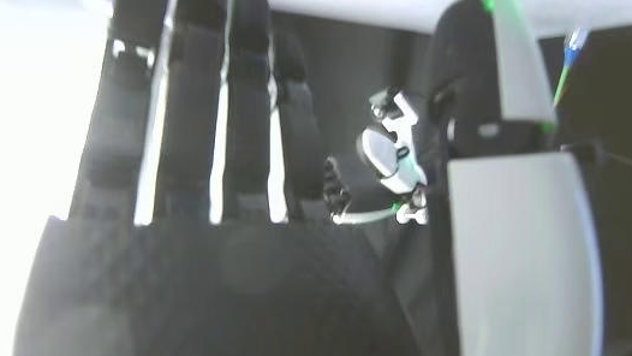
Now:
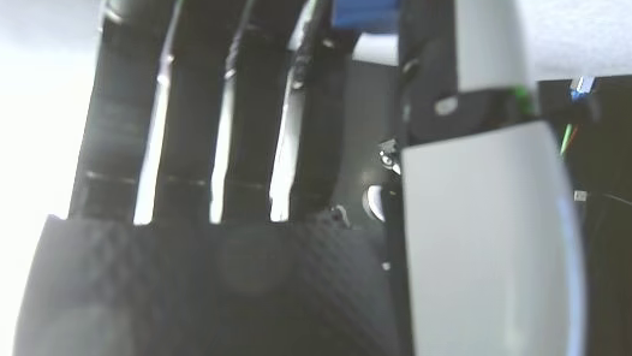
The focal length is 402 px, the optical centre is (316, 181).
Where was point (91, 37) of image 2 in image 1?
out of view
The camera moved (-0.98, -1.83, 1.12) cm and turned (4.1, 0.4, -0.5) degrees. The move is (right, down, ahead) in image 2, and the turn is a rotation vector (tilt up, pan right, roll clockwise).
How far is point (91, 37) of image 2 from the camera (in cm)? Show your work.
Same point in image 1: out of view, so can't triangulate
Estimated depth ≈ 52.8 cm
